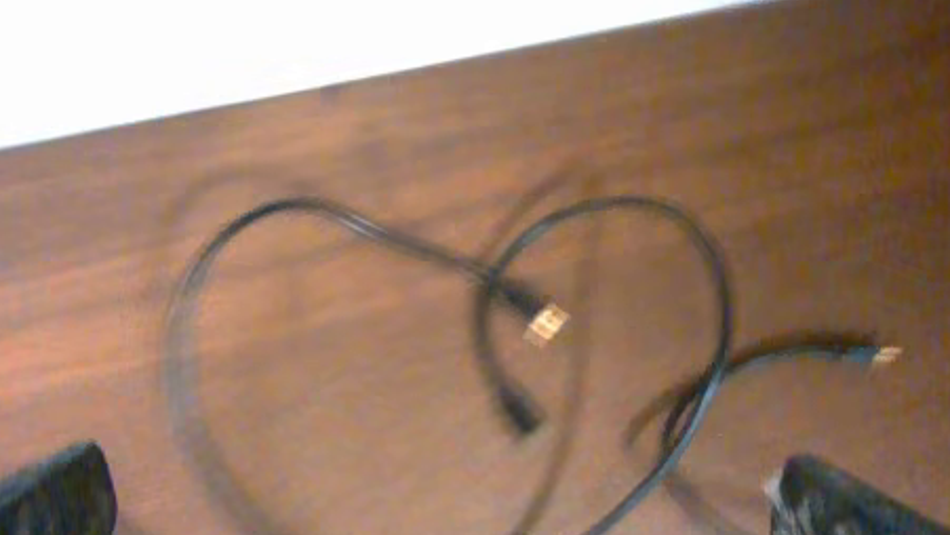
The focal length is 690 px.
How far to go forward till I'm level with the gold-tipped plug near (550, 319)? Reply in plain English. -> Along where the gripper points, the separation between its tips and the gold-tipped plug near (550, 319) is 0.252 meters.
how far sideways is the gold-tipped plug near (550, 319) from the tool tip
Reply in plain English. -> The left/right gap between the gripper fingers and the gold-tipped plug near (550, 319) measures 0.054 meters right.
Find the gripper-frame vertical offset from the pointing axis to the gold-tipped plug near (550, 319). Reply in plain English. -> In gripper coordinates, the vertical correction needed to align with the gold-tipped plug near (550, 319) is 0.127 meters down.
